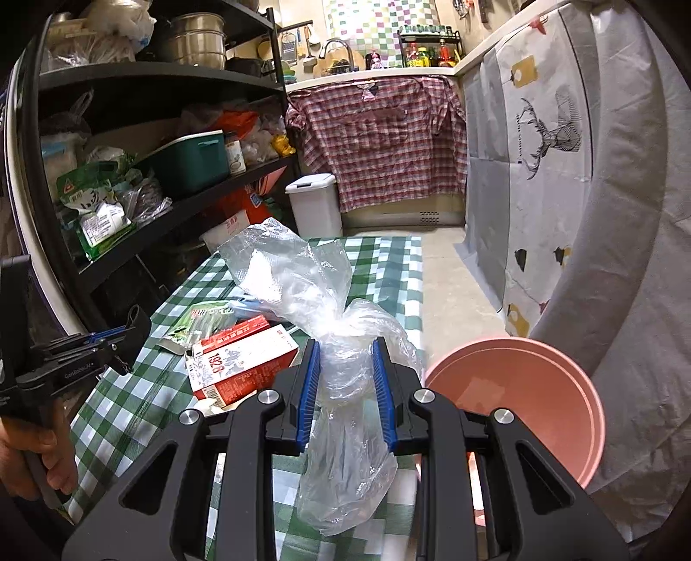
camera range gap the point at 261,196 over the point at 217,312: 66.3 centimeters
the point at 166,252 z distance from camera: 63.8 centimeters
shallower of the point at 322,324 and the point at 429,268: the point at 322,324
viewer distance to the point at 479,115: 72.0 centimeters
the point at 471,75 observed depth: 68.4 centimeters
